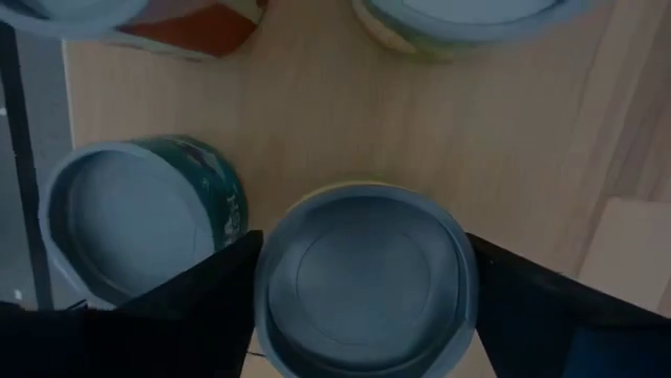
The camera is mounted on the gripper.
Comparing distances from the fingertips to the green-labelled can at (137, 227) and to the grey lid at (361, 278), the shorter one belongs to the grey lid.
